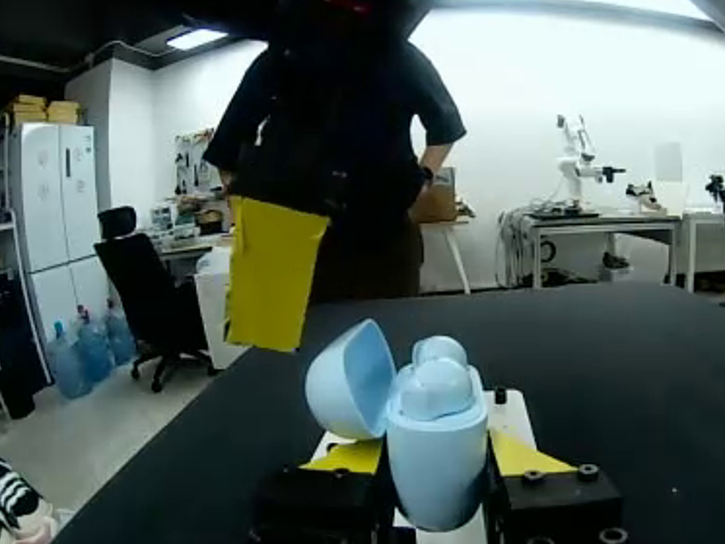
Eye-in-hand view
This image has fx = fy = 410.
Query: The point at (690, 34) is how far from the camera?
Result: 2231 mm
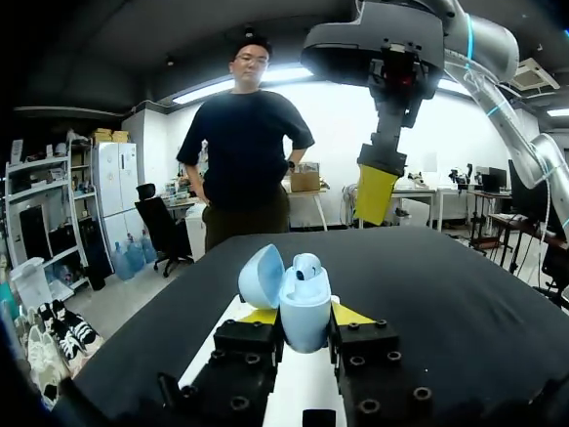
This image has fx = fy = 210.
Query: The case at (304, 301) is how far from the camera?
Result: 80 mm
